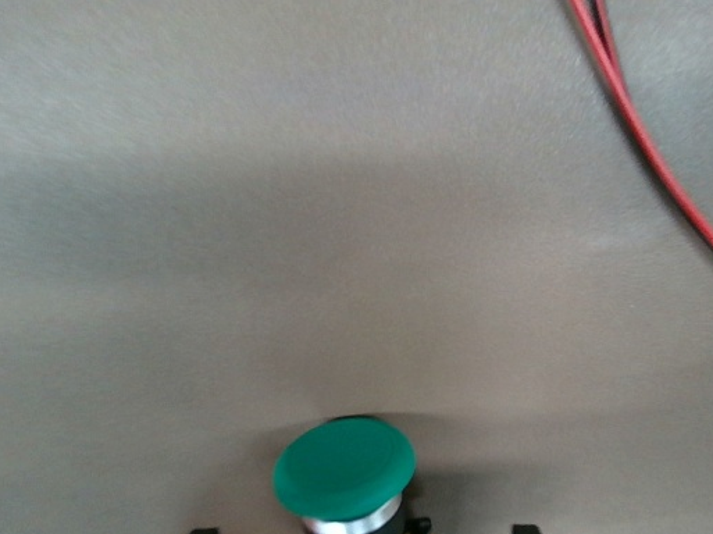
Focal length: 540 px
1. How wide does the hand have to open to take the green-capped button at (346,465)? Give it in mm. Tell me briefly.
I'd estimate 37 mm.
